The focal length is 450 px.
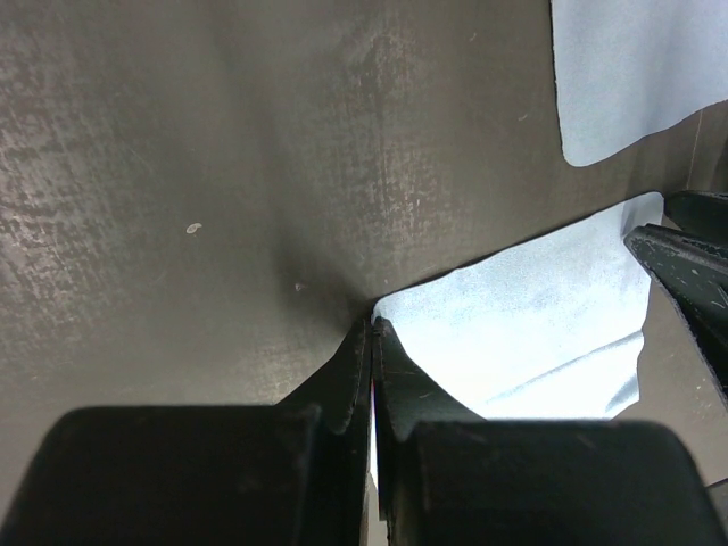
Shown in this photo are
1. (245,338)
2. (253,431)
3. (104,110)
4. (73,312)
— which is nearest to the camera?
(253,431)

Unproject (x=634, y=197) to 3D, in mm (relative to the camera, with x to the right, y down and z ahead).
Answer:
(96, -28, 160)

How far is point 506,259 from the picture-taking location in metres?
0.156

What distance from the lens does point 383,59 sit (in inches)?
4.31

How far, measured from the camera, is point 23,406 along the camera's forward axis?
126mm

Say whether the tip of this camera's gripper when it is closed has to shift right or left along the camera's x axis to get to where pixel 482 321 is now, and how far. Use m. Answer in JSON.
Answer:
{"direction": "right", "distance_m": 0.042}

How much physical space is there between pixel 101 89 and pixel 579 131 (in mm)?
131

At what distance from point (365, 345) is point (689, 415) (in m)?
0.255

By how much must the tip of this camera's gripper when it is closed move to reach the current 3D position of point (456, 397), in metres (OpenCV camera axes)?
(0.035, 0.033, 0.037)

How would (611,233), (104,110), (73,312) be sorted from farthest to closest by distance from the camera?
(611,233), (73,312), (104,110)

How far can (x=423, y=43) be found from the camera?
0.111m

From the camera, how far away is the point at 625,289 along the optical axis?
0.607ft

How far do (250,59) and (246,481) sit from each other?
0.315 ft

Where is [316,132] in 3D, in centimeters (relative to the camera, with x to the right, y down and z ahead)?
(-1.4, -3.6, 11.4)

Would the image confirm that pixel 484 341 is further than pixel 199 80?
Yes

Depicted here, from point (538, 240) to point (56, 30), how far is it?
145 mm

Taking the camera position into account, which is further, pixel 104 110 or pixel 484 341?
pixel 484 341

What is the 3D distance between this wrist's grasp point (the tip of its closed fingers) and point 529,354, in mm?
77

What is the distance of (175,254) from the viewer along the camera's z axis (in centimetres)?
11.8

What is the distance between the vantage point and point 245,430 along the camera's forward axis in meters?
0.033

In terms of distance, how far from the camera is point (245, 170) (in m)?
0.113

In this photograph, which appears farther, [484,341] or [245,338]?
[484,341]

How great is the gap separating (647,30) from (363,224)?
0.100m

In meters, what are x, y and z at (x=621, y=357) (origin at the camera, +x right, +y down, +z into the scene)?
(0.120, 0.040, 0.211)

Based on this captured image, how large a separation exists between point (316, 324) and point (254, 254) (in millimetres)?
33

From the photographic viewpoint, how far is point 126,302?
0.120 meters

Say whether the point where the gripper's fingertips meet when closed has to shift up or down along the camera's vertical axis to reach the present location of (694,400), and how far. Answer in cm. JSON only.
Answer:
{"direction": "down", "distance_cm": 5.6}
